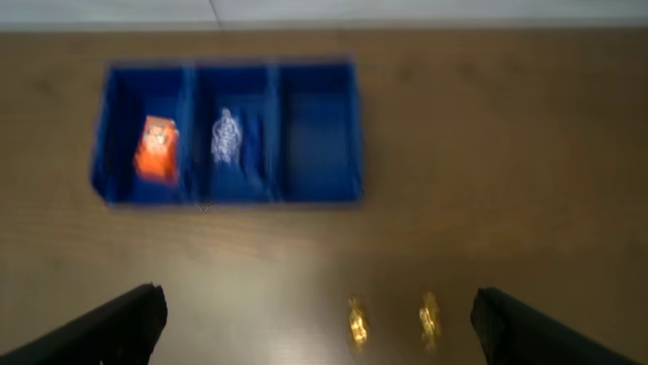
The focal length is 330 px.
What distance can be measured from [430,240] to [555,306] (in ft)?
0.548

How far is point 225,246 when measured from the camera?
1.357ft

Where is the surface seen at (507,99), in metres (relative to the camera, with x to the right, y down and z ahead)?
(0.271, -0.125, 0.481)

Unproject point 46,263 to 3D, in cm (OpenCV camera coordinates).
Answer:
(-34.0, 9.5, 40.4)

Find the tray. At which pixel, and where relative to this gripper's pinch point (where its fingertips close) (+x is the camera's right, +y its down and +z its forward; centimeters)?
(319, 193), offset (-0.4, -2.1, 33.0)

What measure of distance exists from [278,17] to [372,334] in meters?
0.455

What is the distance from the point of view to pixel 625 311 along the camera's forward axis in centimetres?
40.2

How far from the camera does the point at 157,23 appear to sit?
0.497 m

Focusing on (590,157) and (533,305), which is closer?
(533,305)

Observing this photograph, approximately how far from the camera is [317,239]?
1.372 ft

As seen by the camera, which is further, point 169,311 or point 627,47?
point 627,47

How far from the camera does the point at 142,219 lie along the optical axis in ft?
1.382

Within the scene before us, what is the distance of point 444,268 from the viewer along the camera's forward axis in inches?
16.22

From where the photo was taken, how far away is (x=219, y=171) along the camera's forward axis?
1.423 feet

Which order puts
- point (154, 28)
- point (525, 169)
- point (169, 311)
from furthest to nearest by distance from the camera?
point (154, 28)
point (525, 169)
point (169, 311)

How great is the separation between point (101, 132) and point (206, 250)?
7.03 inches

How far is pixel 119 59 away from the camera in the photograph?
1.597 feet

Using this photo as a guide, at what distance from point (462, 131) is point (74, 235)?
1.739ft
